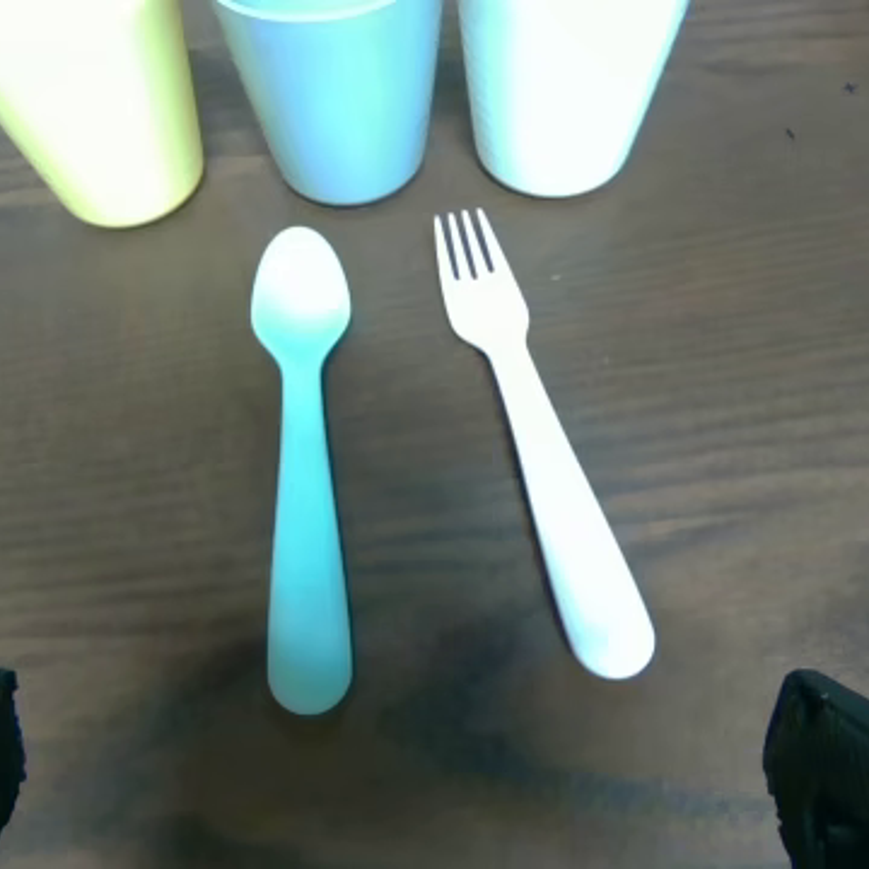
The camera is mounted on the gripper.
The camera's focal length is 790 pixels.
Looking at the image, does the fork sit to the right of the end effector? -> Yes.
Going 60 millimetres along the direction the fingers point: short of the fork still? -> Yes.
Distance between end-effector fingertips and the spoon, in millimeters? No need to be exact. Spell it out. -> One hundred thirty-nine millimetres.
